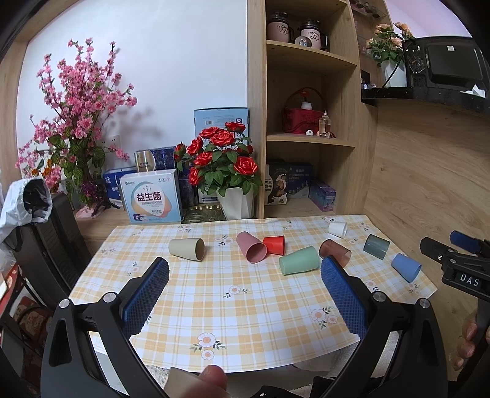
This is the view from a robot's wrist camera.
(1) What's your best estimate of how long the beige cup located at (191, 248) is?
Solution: 11.9 centimetres.
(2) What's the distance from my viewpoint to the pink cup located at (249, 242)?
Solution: 55.8 centimetres.
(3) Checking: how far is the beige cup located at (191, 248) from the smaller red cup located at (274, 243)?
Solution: 25.6 centimetres.
